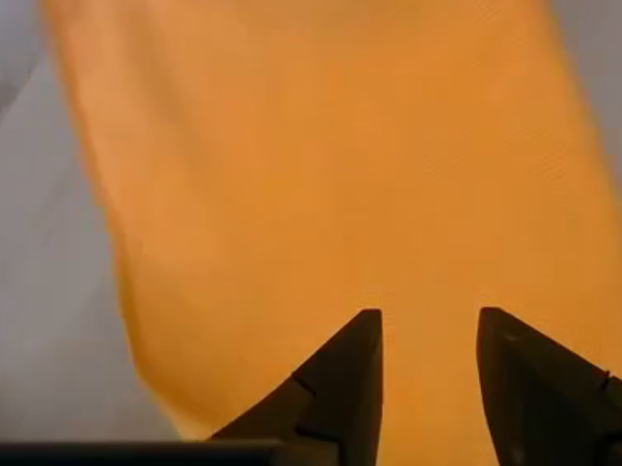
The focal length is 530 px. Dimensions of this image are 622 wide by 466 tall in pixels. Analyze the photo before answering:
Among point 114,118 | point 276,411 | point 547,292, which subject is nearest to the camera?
point 276,411

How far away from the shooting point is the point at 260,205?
21.4cm

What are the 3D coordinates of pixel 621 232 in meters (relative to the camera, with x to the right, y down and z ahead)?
(0.103, 0.000, 0.166)

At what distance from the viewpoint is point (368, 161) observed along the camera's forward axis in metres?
0.200

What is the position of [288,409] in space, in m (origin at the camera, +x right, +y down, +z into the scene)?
(-0.003, 0.022, 0.065)

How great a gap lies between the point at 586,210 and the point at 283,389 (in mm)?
141

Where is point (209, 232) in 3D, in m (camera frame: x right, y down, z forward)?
(-0.040, 0.000, 0.220)

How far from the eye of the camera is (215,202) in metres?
0.220

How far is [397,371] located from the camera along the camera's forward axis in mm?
188

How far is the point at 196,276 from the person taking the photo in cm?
22.1

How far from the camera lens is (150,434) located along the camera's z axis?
23.1cm

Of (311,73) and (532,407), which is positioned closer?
(532,407)

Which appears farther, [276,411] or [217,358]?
[217,358]

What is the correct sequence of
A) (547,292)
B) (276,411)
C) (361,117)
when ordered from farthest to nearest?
(361,117), (547,292), (276,411)

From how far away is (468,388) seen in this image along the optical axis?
18.0 centimetres

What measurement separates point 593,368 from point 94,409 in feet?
0.737

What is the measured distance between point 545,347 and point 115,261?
199 mm

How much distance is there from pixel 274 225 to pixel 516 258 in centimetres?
9.2

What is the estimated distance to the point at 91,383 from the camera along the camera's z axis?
243 millimetres

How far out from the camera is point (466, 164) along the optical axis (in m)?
0.186

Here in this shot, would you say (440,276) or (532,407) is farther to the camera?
(440,276)

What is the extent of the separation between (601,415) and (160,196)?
200mm

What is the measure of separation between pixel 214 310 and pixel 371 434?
142 millimetres
